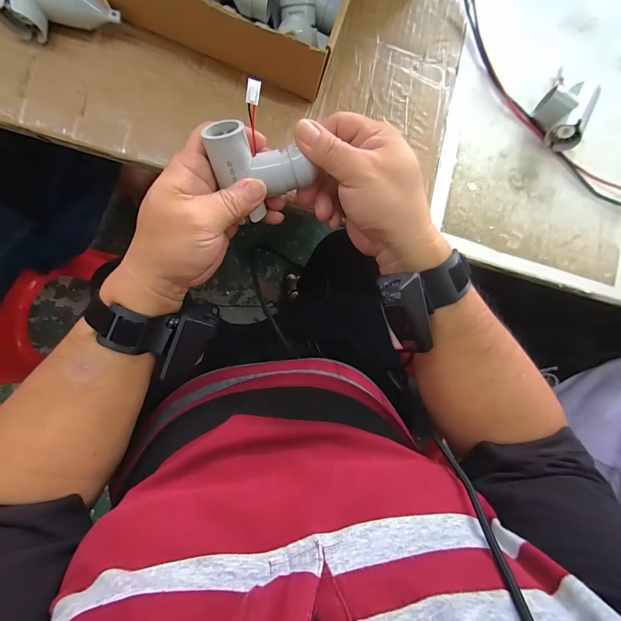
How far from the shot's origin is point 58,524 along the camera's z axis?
0.231 metres

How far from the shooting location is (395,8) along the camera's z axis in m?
0.351

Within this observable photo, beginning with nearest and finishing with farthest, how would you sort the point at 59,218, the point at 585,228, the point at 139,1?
the point at 139,1 < the point at 585,228 < the point at 59,218

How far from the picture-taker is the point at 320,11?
1.003 feet

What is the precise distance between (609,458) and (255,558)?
47.1 cm

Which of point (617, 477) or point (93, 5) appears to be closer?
point (93, 5)

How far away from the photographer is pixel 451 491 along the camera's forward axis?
0.230 m

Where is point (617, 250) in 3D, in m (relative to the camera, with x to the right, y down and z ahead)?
(0.383, -0.075, 0.395)

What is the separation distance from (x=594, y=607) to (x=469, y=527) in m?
0.061

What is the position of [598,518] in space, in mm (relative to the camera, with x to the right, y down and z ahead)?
(195, 141, 213)

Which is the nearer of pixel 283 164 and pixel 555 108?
pixel 283 164

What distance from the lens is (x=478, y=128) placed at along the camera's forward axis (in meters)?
0.366

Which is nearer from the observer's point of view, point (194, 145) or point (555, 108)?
point (194, 145)

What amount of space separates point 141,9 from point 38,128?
0.143m

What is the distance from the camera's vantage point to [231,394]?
1.033 ft

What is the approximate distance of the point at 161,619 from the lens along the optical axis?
0.485 feet

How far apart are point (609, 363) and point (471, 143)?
1.237ft

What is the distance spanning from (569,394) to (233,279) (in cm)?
89.6

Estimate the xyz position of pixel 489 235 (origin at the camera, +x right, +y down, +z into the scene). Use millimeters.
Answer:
(209, -87, 369)

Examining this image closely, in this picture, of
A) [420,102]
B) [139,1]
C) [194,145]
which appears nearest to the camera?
[194,145]

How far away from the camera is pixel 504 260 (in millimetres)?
367

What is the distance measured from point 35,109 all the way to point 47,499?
33.7cm

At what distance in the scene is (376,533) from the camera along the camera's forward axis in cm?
18.8
